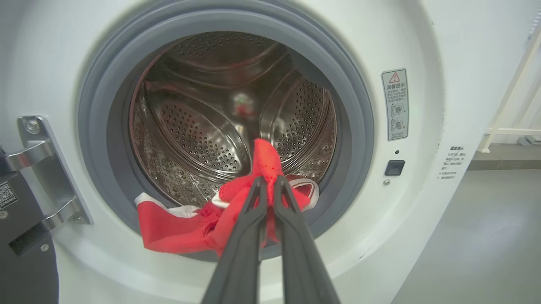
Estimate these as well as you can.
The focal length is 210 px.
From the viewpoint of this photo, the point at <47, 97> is 0.187m away.
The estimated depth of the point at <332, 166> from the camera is 0.308m.
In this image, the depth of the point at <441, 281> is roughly 0.624m.
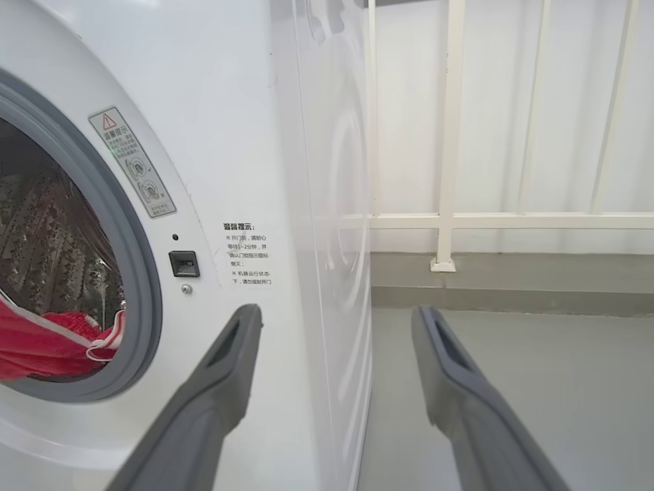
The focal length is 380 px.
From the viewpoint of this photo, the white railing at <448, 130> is 1.105m away.
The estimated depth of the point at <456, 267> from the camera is 1.250m.
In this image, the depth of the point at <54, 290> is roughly 0.657m.
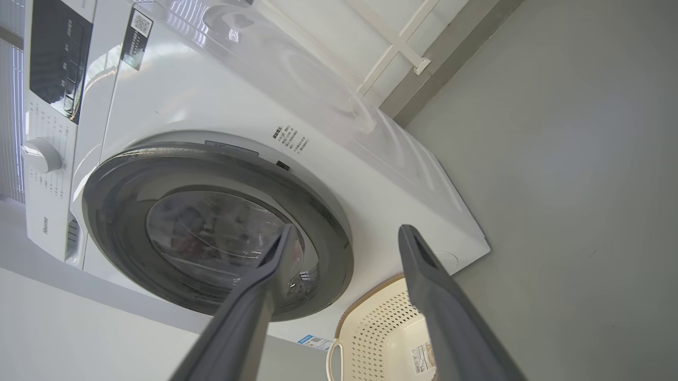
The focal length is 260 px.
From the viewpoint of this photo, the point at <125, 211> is 0.430m away.
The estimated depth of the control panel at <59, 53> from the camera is 0.320m.
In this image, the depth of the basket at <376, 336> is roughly 0.678m.
